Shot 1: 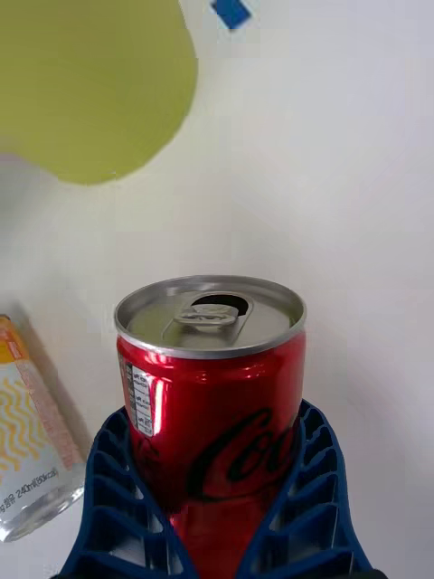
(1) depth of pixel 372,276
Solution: 19.4 cm
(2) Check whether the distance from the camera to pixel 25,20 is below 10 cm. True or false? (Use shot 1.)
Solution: false
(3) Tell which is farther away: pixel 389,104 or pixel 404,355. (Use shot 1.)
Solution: pixel 389,104
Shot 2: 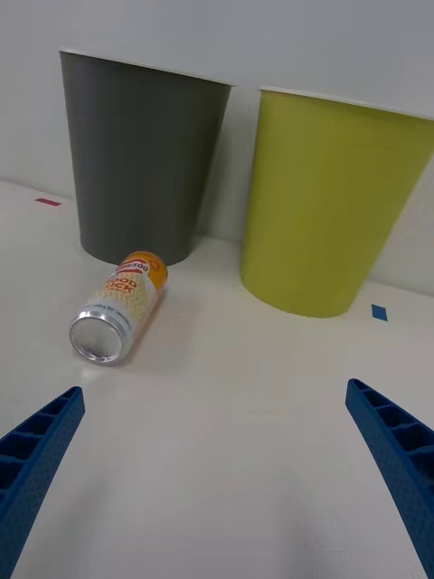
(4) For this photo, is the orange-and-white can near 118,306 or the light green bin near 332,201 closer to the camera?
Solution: the orange-and-white can
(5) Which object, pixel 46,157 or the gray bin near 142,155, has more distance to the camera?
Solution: pixel 46,157
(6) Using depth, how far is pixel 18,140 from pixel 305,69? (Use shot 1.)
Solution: 19.1 cm
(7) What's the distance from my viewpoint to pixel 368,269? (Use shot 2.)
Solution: 41.8 cm
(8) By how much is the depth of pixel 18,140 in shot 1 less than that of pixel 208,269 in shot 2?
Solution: 28.0 cm
